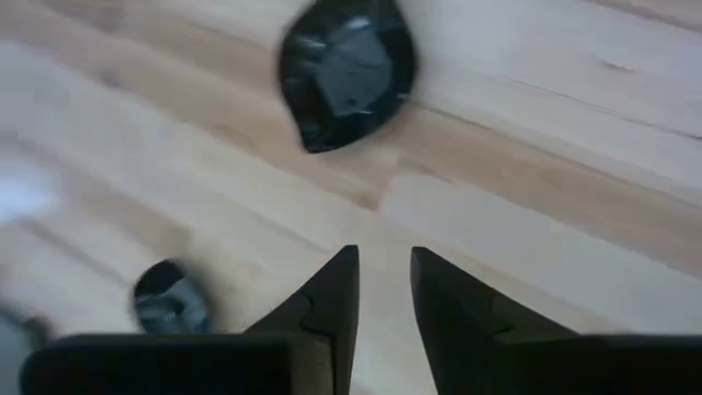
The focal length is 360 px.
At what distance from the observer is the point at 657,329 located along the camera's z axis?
0.20m

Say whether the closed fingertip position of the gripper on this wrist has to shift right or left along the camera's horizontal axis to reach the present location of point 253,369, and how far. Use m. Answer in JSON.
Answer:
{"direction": "left", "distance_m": 0.020}

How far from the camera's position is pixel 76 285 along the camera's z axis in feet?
1.41

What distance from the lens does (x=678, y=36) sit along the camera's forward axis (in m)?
0.18

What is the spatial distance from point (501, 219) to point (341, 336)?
0.623 feet

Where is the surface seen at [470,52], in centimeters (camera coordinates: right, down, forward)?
(7.3, -9.0, 21.5)

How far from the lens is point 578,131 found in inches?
7.94

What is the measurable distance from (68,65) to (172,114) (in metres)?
0.15

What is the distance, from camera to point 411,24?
0.738ft

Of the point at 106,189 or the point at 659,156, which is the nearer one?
the point at 659,156

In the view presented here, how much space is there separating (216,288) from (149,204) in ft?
0.36

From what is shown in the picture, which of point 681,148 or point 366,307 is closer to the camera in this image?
point 681,148

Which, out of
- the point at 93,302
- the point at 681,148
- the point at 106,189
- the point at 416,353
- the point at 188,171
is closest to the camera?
the point at 681,148

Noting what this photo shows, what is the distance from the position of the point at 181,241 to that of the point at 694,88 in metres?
0.39

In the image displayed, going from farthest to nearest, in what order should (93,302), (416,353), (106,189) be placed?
(93,302) > (106,189) > (416,353)

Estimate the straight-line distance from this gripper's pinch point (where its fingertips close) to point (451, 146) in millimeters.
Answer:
143

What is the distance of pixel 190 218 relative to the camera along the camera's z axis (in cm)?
33.3

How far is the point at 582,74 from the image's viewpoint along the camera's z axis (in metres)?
0.20

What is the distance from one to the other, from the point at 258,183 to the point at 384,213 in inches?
4.38

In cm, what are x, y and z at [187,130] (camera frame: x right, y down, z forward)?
(-14.7, -6.1, 31.3)

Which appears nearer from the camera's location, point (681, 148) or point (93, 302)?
point (681, 148)

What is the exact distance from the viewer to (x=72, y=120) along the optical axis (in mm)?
374

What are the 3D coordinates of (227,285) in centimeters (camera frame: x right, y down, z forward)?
(-11.6, 8.2, 33.1)

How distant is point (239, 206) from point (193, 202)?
0.05 metres

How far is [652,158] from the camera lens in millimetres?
191

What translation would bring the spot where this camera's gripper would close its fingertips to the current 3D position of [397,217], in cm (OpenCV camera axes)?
(2.3, -0.5, 14.5)

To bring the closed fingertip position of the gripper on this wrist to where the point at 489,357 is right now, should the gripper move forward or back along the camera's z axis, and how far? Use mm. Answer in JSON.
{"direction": "back", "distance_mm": 52}
